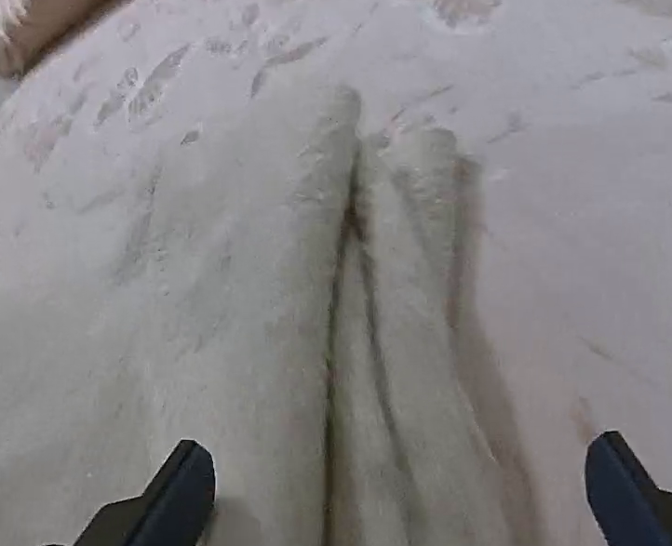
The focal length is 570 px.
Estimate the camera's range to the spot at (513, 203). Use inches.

8.6 in.

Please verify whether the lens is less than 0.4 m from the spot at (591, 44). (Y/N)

Y.

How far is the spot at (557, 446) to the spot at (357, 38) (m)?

0.277 m.

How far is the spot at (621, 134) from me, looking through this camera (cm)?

20.9 cm.

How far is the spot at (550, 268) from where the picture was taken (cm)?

19.4 cm.

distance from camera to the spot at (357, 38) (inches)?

13.5 in.

